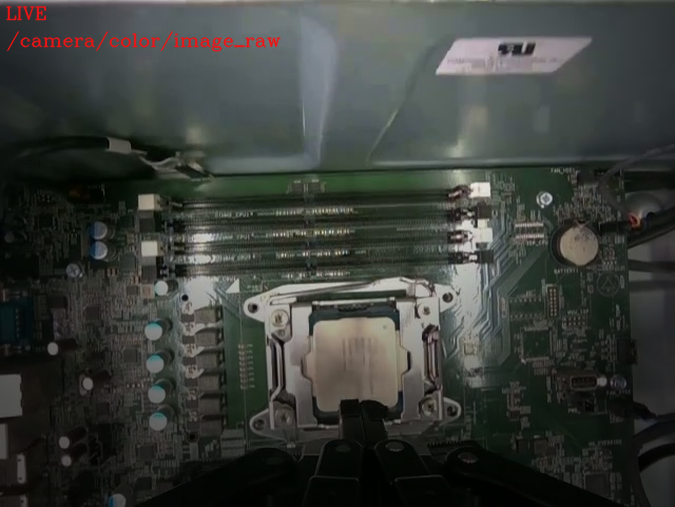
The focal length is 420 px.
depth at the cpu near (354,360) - 7.7 in.
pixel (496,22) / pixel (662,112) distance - 3.8 in.
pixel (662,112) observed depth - 5.4 in.
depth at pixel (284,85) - 4.3 in.
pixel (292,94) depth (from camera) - 4.5 in.
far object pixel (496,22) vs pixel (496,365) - Pixel (496,365).
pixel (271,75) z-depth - 4.1 in.
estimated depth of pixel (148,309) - 7.7 in.
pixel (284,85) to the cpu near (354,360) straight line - 5.0 in.
